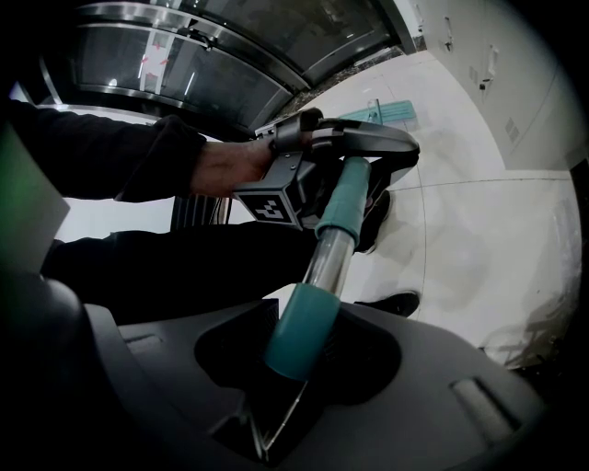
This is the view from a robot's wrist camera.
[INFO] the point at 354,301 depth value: 57.9 cm
